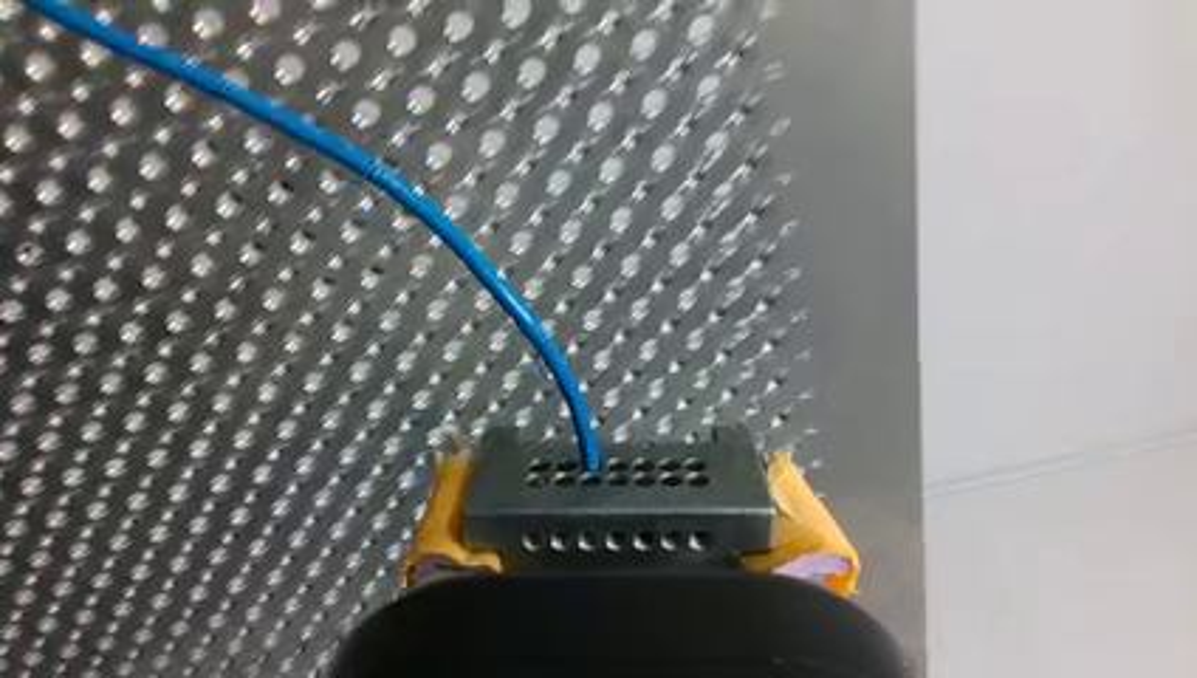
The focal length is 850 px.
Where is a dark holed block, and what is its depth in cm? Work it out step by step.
Location: (622, 490)
Edges: (464, 500), (769, 500)
Span in the image = 769 − 464 = 305 px
Real span ≈ 4.0 cm
Distance = focal length × real span ÷ span in the image = 850 × 4.0 ÷ 305 = 11.1 cm
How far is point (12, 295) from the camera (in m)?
0.331
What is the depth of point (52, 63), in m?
0.288
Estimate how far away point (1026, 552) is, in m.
1.130
